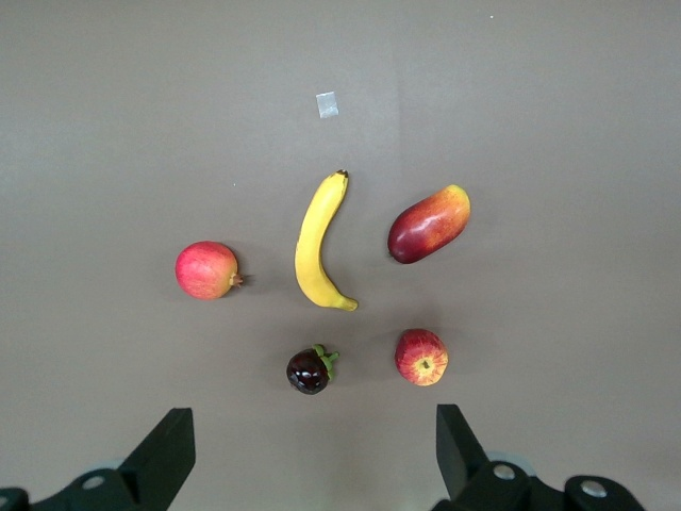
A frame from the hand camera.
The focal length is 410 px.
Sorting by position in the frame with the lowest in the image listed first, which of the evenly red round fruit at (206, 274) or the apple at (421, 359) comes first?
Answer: the apple
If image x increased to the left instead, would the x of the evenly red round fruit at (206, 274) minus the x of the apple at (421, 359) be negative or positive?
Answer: positive
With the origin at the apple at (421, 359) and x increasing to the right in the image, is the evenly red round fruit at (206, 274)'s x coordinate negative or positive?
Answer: negative
